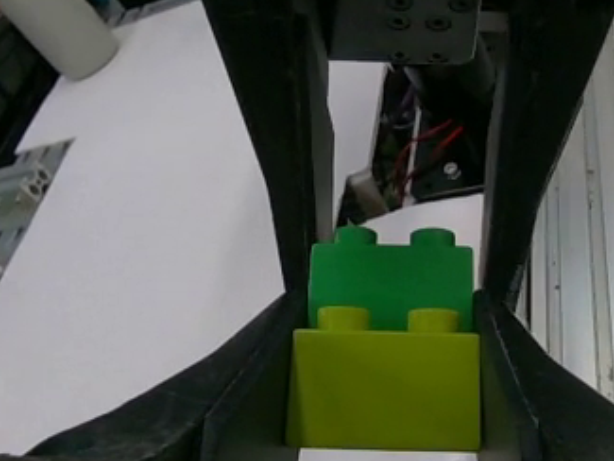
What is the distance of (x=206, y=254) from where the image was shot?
61.8 cm

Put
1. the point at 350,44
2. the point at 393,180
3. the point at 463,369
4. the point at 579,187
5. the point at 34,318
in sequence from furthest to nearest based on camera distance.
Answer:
1. the point at 34,318
2. the point at 393,180
3. the point at 579,187
4. the point at 350,44
5. the point at 463,369

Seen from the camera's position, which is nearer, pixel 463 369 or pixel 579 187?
pixel 463 369

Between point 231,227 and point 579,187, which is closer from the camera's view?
point 579,187

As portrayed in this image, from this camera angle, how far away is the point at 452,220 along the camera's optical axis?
500 mm

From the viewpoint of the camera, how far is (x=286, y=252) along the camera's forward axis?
15.8 centimetres

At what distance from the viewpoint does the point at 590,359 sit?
401 mm

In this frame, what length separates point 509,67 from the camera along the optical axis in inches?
5.53

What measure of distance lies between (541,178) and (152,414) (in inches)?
3.60

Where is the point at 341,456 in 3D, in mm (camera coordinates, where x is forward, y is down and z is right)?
(438, 132, 21)

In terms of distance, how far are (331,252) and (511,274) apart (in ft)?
0.14

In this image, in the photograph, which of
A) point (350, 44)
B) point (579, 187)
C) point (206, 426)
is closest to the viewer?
point (206, 426)

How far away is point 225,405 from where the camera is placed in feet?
0.29

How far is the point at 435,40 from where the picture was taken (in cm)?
18.3

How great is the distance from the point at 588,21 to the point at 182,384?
94 millimetres

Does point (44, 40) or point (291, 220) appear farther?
point (44, 40)

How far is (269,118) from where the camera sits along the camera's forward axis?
0.15m

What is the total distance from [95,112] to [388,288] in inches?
30.95

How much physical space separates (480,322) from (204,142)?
0.62 metres

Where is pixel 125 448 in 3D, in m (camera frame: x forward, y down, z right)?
(0.075, 0.021, -0.017)

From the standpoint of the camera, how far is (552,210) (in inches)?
18.78

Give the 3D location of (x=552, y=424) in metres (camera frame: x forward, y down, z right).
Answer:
(0.078, 0.021, 0.027)
